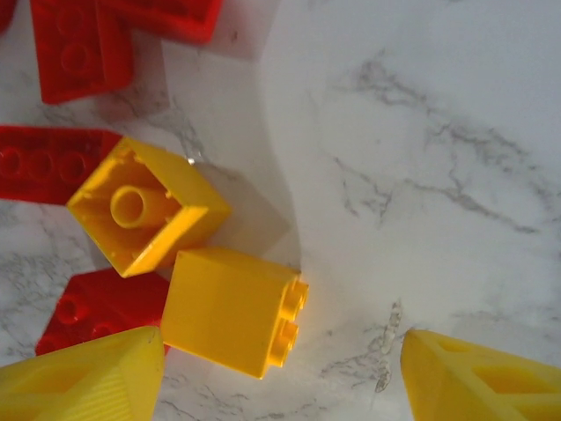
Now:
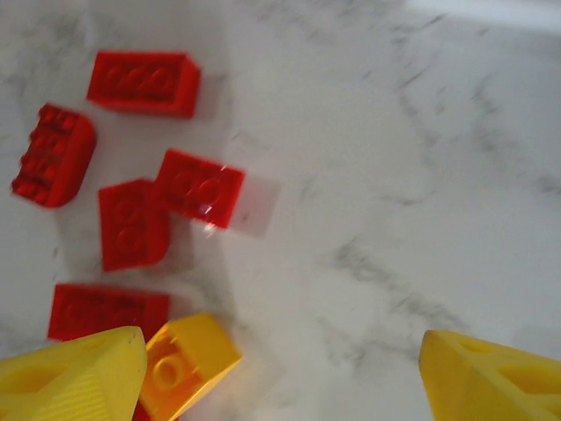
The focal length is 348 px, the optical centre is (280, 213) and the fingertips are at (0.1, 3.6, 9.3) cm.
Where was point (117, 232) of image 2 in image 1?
[59, 52]
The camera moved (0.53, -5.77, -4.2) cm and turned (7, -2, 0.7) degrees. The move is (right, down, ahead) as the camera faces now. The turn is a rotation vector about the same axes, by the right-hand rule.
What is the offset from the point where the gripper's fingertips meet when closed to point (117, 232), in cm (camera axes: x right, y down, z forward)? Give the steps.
Match in image 1: (59, 52)
Lens distortion: small
Without the rotation = (59, 52) rotated by (-7, 2, -0.7) degrees = (84, 106)
Parallax in y = 106 − 232 = -126 px
Pixels from centre = 106 − 213 = -107 px
Depth = (focal length × move down − pixels from centre × move ahead) ÷ parallax = (348 × (-5.77) − (-107) × (-4.2)) ÷ (-126) = (-2007.96 − 449.4) ÷ (-126) = -2457.36 ÷ (-126) = 19.5 cm
Right of the camera = (x − centre x) × depth ÷ focal length = (117 − 280) × 19.5 ÷ 348 = -9.1 cm
Down from the camera = (y − centre y) × depth ÷ focal length = (232 − 213) × 19.5 ÷ 348 = 1.1 cm
Offset = (right, down, depth) − fingertips = (-9.1, 1.1, 19.5) − (0.1, 3.6, 9.3) = (-9.2, -2.5, 10.2) cm
Between the fingers? no
